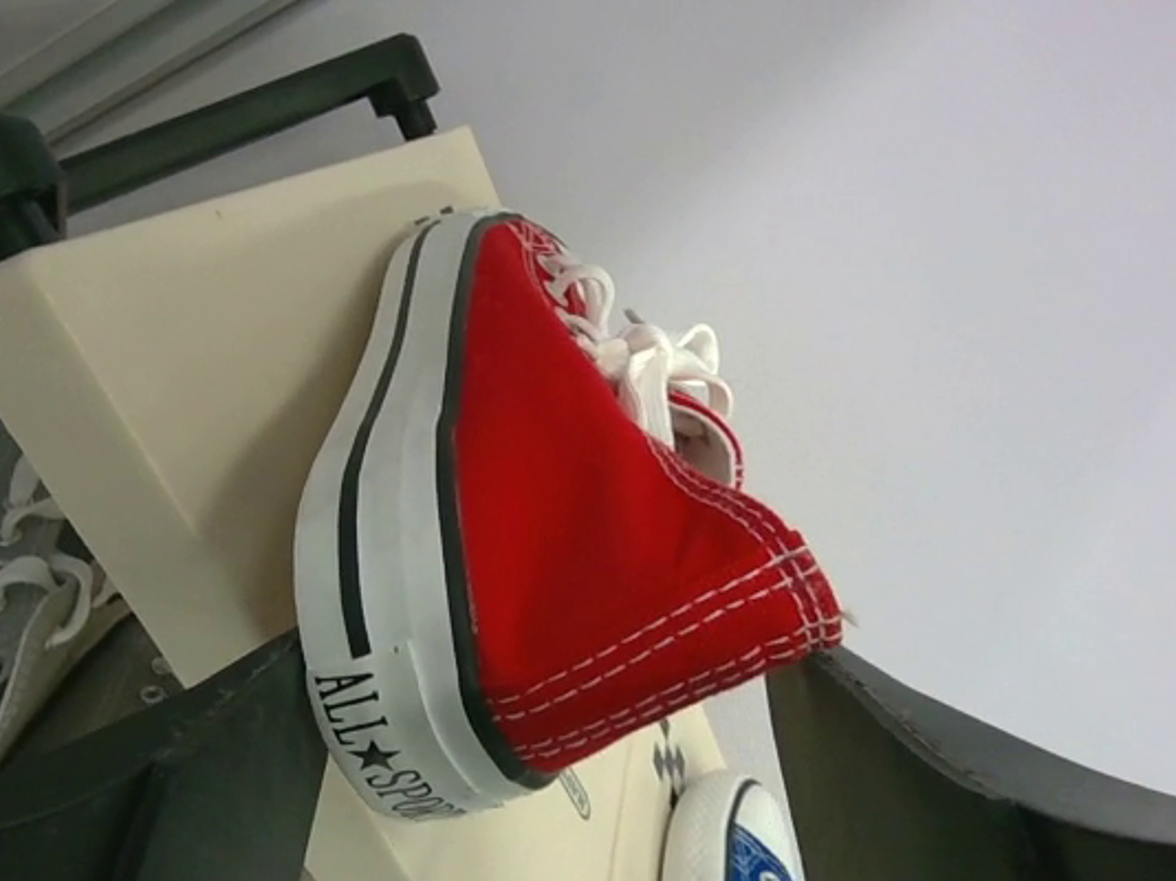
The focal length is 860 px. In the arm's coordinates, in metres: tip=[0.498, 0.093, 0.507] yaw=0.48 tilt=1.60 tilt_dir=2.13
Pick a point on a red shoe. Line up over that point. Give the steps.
Red shoe: at (525, 578)
Where the gripper would land: (303, 706)
Gap right in the image ≈ -0.018 m (measured in the arm's xy plane; from this camera angle, the point appears right of the landing spot)
Gap up in the image ≈ -0.002 m
Image right, in the arm's axes = (cos(yaw), sin(yaw)) = (cos(0.48), sin(0.48)) = (0.887, 0.462)
Image up, in the arm's axes = (-sin(yaw), cos(yaw)) = (-0.462, 0.887)
Move = gap right * image right + gap up * image up = -0.018 * (0.887, 0.462) + (-0.002) * (-0.462, 0.887) = (-0.015, -0.010) m
Target = tip + move = (0.498, 0.093) + (-0.015, -0.010) = (0.483, 0.083) m
Distance to move = sqrt((-0.015)^2 + (-0.010)^2) = 0.018 m
Lined up before the move (within 0.02 m)? 0.018 < 0.02, so yes
